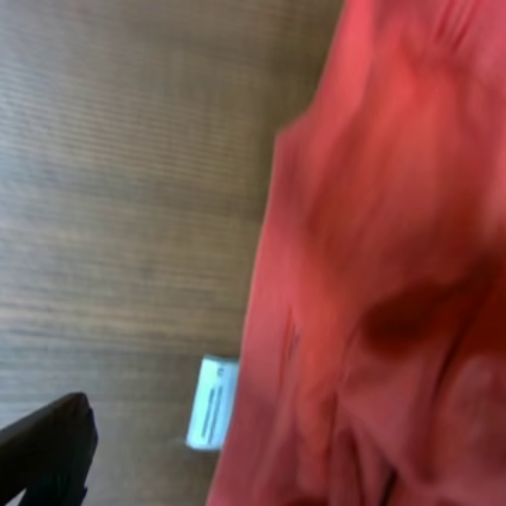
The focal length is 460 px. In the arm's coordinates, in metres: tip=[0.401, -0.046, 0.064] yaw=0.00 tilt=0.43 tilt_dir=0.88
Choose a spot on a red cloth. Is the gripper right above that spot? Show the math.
Red cloth: pixel (491, 269)
Spot straight below the gripper: (257, 320)
Error right in the picture ≈ 0.096 m
Error up in the picture ≈ 0.017 m
Picture right, in the arm's axes = (cos(yaw), sin(yaw)) = (cos(0.00), sin(0.00)) = (1.000, 0.000)
Picture up, in the arm's axes = (-sin(yaw), cos(yaw)) = (0.000, 1.000)
Move = error right × picture right + error up × picture up = 0.096 × (1.000, 0.000) + 0.017 × (0.000, 1.000) = (0.096, 0.017) m
New position = tip + move = (0.401, -0.046) + (0.096, 0.017) = (0.497, -0.029) m
Length of the move = √(0.096² + 0.017²) = 0.097 m
Lined up (within 0.02 m)? 0.097 ≥ 0.02, so no
